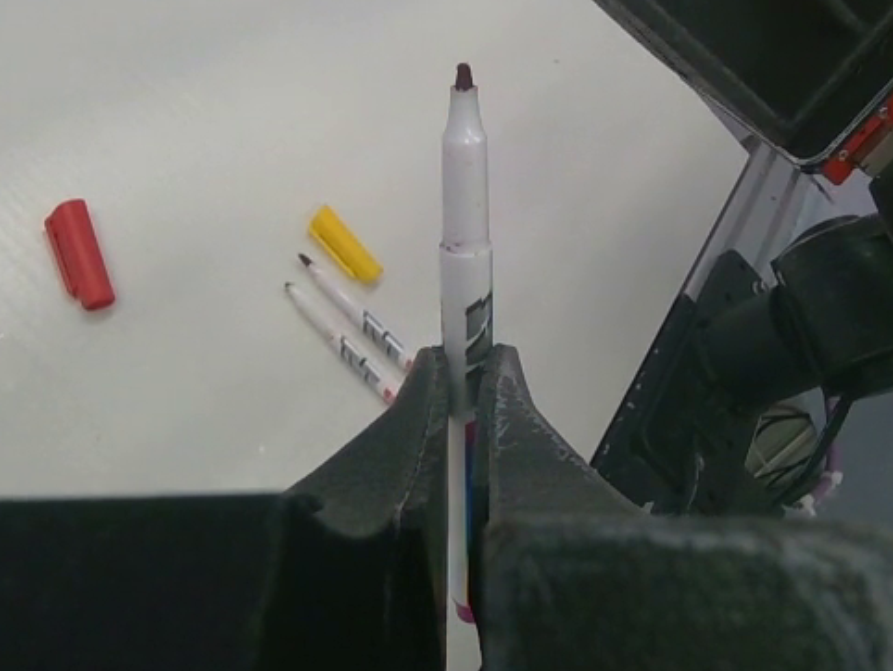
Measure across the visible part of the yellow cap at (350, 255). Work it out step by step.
Physical size ≈ 4.0 cm
Endpoints: (315, 215), (373, 280)
Size in the image = √((373 - 315)² + (280 - 215)²) = 87 px
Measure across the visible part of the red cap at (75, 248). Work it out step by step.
Physical size ≈ 4.1 cm
Endpoints: (61, 204), (95, 309)
Size in the image = √((95 - 61)² + (309 - 204)²) = 110 px
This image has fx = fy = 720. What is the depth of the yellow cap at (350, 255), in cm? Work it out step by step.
Distance from the camera = focal length × physical size / size in the image = 720 × 4.0 / 87 = 33.1 cm
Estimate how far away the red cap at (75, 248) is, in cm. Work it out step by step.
Distance from the camera = focal length × physical size / size in the image = 720 × 4.1 / 110 = 26.8 cm
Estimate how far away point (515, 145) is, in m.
0.450
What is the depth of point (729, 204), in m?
0.567
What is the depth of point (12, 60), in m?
0.287
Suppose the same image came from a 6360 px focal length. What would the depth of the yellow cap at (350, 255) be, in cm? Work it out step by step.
Distance from the camera = focal length × physical size / size in the image = 6360 × 4.0 / 87 = 292.4 cm
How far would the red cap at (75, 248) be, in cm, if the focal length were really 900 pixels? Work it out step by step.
Distance from the camera = focal length × physical size / size in the image = 900 × 4.1 / 110 = 33.5 cm
